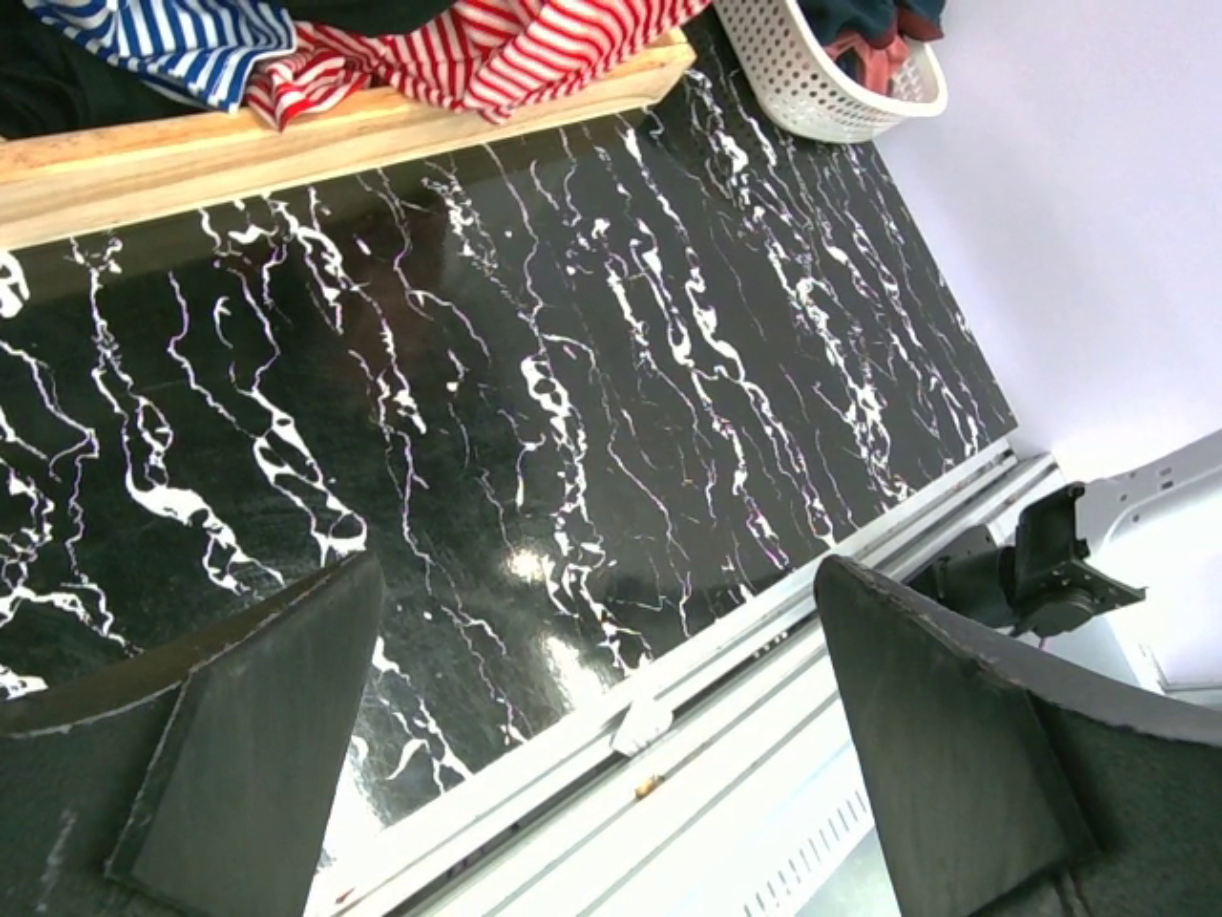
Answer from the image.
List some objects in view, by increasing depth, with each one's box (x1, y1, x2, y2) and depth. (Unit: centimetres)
- wooden tray: [0, 31, 695, 250]; 31.6 cm
- dark folded cloth: [0, 0, 199, 139]; 32.9 cm
- red striped cloth: [246, 0, 710, 128]; 35.5 cm
- white plastic basket: [714, 0, 947, 143]; 67.7 cm

